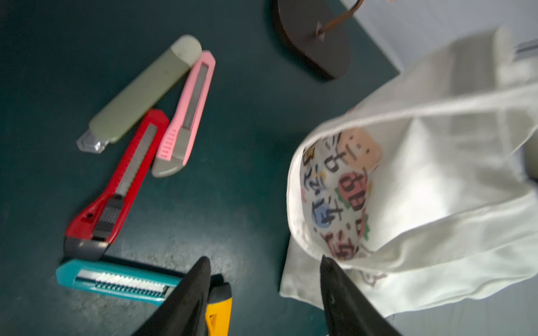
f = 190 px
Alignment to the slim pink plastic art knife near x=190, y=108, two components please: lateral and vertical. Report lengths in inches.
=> 3.6 inches left / 1.7 inches up
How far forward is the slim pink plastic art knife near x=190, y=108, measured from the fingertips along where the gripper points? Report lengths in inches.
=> 6.7 inches
